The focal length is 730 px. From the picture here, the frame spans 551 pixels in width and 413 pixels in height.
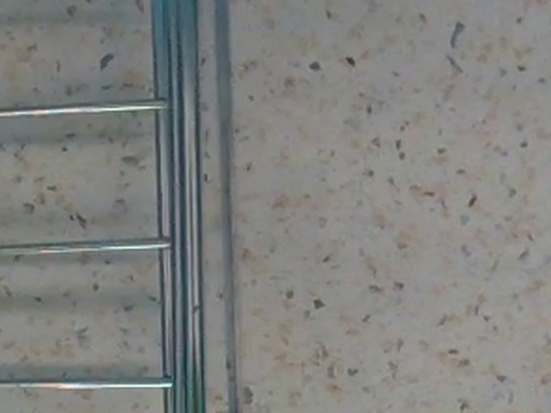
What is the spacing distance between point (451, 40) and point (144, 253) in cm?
9.2

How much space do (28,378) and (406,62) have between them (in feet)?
0.41

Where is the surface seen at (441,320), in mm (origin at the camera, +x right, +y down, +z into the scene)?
(41, 29, 184)

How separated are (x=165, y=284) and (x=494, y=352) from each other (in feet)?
0.28

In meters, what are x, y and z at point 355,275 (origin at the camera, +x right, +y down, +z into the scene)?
(0.020, 0.018, 0.184)

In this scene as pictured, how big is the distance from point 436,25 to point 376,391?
0.300ft

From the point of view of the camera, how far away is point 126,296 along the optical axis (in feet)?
0.60

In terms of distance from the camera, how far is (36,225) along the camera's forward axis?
18.3 cm

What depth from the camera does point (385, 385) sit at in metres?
0.18

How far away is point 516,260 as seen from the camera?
18.4cm

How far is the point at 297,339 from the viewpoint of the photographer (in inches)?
7.22

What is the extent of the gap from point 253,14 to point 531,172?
79 millimetres

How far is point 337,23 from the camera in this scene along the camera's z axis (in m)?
0.18

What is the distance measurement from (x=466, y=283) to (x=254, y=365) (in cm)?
5.7

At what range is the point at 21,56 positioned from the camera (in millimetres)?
183

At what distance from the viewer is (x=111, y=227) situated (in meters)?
0.18

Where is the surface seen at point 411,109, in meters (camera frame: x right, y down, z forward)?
(0.033, -0.023, 0.184)

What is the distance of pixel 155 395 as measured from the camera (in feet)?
0.60
